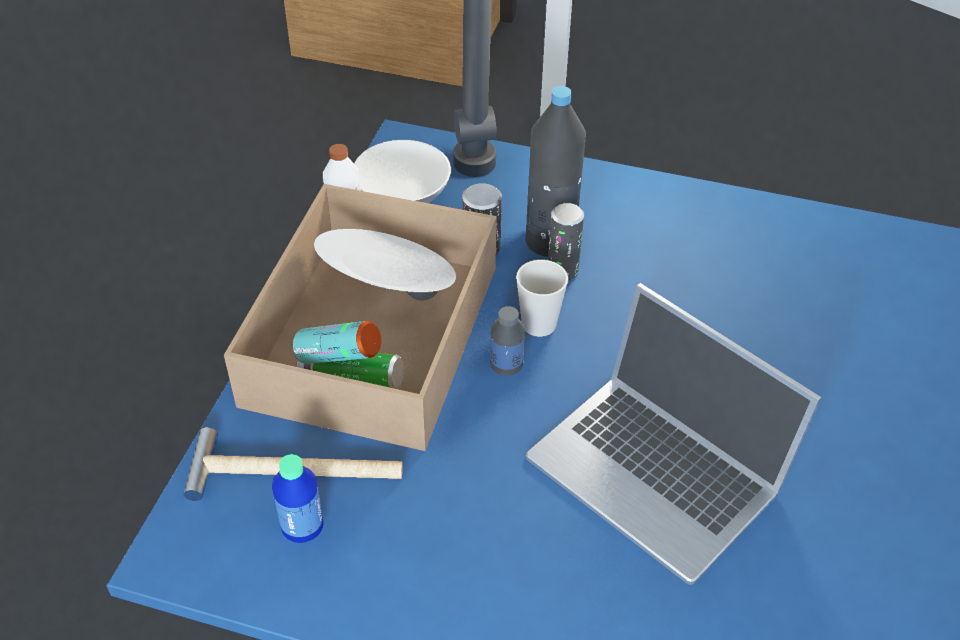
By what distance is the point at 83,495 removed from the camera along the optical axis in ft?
7.648

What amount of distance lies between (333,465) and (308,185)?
5.215ft

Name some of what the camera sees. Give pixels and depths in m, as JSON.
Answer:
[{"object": "bottle", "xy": [297, 500], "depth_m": 1.446}, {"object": "laptop", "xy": [679, 438], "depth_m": 1.630}]

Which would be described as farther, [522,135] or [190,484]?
[522,135]

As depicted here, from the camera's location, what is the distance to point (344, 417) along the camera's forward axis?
1.621 m

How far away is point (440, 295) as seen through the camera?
6.047ft

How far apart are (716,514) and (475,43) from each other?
0.869 metres

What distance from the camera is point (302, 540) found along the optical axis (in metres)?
1.513

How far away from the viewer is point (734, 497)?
1.560m

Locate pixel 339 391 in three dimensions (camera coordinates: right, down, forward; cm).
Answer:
(-20.1, 10.2, 157.9)

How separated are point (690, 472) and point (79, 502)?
1.365 meters

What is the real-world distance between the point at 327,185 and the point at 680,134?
1621 mm

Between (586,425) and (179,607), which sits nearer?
(179,607)

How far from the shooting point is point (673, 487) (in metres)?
1.570

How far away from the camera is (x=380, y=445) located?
5.356 ft

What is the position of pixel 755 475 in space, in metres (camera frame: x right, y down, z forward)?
(0.394, 0.222, 1.581)

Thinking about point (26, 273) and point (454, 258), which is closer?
point (454, 258)

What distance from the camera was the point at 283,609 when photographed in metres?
1.448
